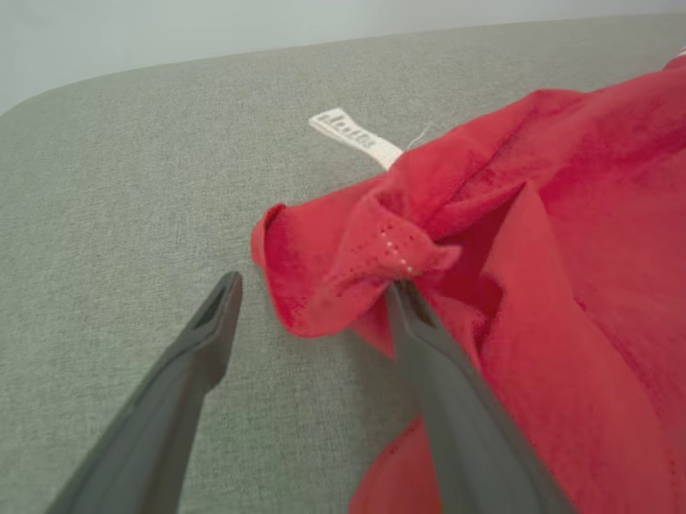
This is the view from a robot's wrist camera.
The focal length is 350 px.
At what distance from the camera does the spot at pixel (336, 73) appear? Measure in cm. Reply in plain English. From the lens, the spot at pixel (336, 73) is about 27.2 centimetres away.
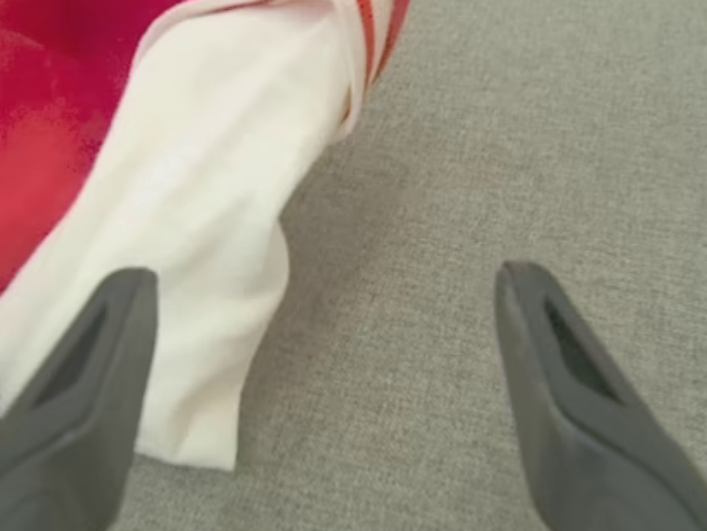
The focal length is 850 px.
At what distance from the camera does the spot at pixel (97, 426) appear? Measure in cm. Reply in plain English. From the lens, the spot at pixel (97, 426) is about 8.6 centimetres away.
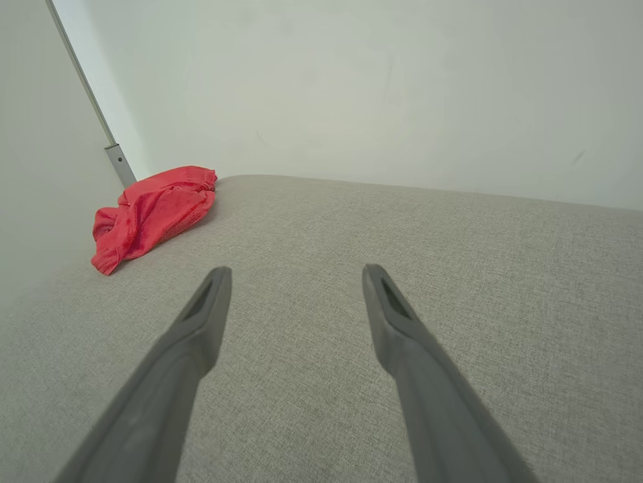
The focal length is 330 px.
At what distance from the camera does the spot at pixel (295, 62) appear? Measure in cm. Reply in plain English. From the lens, the spot at pixel (295, 62) is about 62.7 centimetres away.
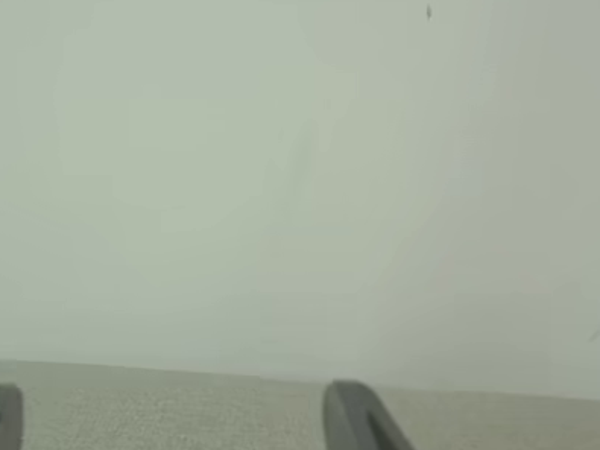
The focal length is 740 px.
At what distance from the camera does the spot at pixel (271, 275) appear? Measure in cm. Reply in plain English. From the lens, the spot at pixel (271, 275) is about 66.2 centimetres away.
